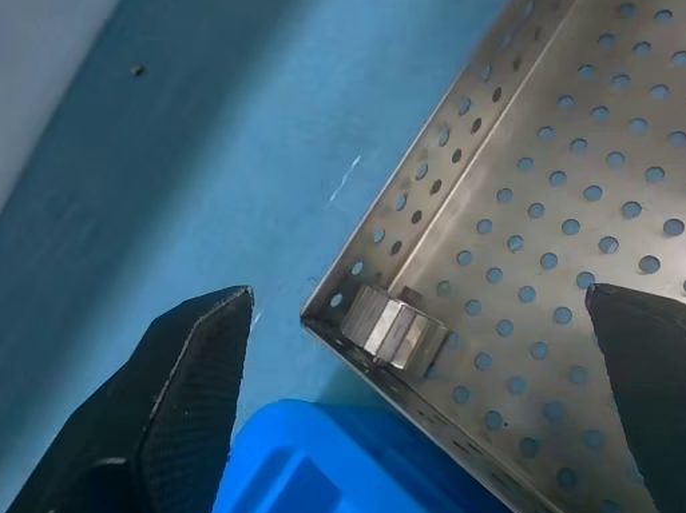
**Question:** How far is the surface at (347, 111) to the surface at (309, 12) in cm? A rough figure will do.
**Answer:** 8 centimetres

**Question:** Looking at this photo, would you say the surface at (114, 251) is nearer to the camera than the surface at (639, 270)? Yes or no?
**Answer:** no

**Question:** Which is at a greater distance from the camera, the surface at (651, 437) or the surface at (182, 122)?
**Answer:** the surface at (182, 122)

